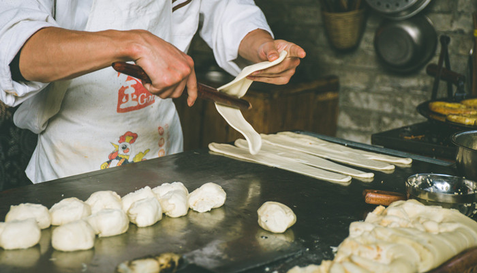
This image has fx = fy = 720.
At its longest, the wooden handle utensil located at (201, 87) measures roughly 0.9 ft.
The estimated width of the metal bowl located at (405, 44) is 0.6 ft.
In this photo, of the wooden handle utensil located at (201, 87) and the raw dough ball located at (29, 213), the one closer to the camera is the raw dough ball.
